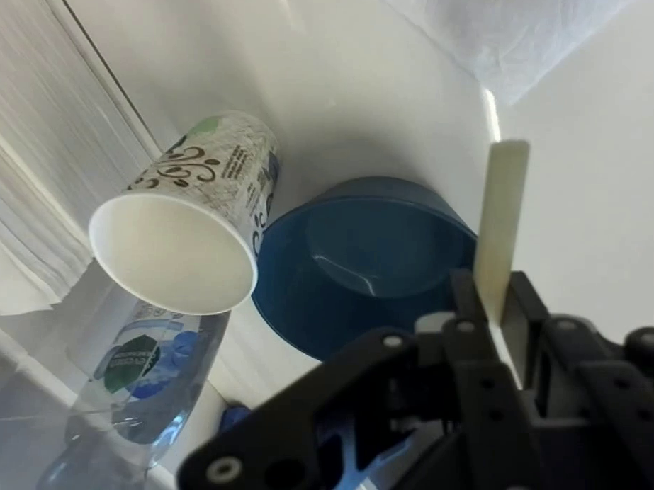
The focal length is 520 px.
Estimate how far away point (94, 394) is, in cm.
37.5
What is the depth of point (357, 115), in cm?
34.2
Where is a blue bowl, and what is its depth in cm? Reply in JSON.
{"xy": [362, 251], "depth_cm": 41.8}
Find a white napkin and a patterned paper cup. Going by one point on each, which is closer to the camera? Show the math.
White napkin: at (507, 25), depth: about 29.5 cm
Patterned paper cup: at (176, 232), depth: about 33.3 cm
Comparison: 29.5 < 33.3
Closer to the camera: white napkin
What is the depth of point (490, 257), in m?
0.155
